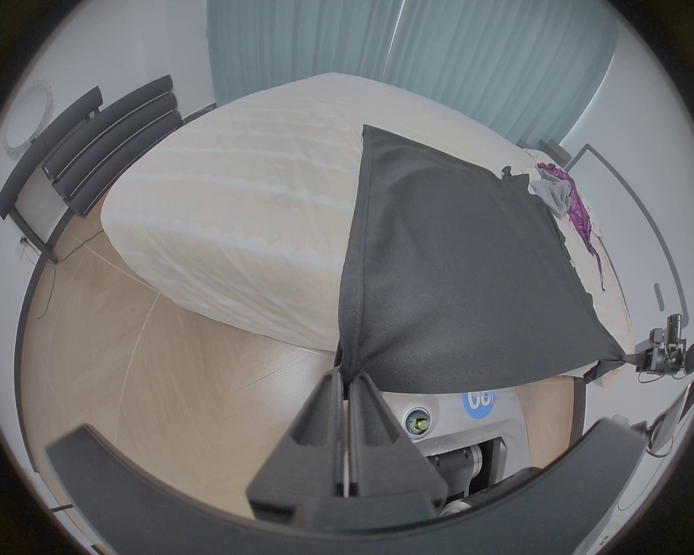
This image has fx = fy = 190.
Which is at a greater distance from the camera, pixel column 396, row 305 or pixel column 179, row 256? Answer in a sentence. Of the pair pixel column 396, row 305 and pixel column 179, row 256, the one farther out is pixel column 179, row 256.
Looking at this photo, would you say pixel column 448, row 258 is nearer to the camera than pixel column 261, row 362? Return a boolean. true
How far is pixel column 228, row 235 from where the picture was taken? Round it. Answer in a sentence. The distance between the camera and pixel column 228, row 235 comes out to 0.18 m.
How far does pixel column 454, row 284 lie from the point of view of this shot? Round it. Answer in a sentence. Pixel column 454, row 284 is at a depth of 0.18 m.
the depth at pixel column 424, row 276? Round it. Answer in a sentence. Pixel column 424, row 276 appears at a camera distance of 0.18 m.
